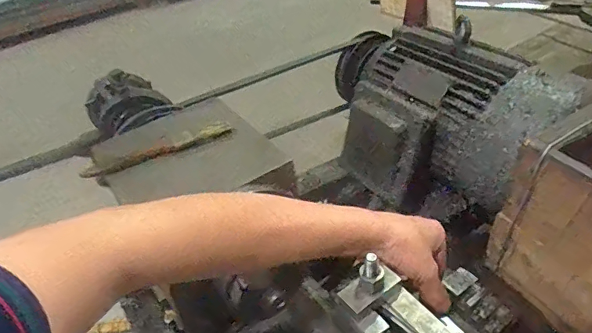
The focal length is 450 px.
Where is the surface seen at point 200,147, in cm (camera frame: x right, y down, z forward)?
(-10.1, -2.1, 48.0)

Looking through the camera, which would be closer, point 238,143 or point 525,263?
point 525,263

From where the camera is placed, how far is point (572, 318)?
1.246 feet

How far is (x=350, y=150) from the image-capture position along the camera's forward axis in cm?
67.1

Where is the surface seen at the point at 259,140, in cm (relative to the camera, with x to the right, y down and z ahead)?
(-4.0, -2.8, 49.7)

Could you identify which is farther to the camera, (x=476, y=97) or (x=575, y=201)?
(x=476, y=97)

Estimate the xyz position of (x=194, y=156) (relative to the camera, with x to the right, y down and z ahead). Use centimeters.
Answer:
(-10.7, -1.1, 47.7)

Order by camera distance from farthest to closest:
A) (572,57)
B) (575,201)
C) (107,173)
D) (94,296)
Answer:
(572,57) → (107,173) → (575,201) → (94,296)

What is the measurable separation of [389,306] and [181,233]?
0.184m

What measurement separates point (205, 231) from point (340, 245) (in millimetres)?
125

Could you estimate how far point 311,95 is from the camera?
0.753m

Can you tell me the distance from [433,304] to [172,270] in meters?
0.254

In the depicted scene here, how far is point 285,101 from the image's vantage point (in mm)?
732

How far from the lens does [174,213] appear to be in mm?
304

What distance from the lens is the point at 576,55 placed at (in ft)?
3.901

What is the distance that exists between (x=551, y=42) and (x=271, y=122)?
0.936 m

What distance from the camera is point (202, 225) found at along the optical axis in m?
0.309

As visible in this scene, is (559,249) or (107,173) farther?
(107,173)

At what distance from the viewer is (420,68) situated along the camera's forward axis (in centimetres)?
60.1

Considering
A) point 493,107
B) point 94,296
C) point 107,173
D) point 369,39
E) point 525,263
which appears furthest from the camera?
point 369,39

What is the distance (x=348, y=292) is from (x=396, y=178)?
24.7cm

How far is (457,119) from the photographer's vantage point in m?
0.548

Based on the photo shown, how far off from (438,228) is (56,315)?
1.072 feet
